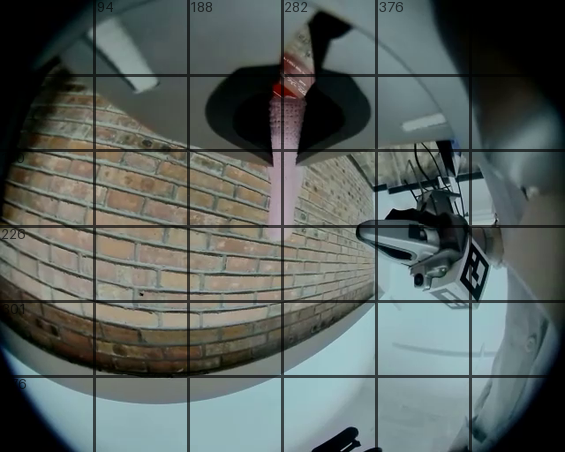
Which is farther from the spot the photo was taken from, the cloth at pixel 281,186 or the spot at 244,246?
spot at 244,246
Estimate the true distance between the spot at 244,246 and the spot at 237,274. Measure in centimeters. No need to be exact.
9
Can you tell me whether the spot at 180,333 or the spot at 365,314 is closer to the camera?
spot at 180,333
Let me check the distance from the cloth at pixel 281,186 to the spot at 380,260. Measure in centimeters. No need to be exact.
190
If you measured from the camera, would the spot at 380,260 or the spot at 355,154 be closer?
spot at 355,154
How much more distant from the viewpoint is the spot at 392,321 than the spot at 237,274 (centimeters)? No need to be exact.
79
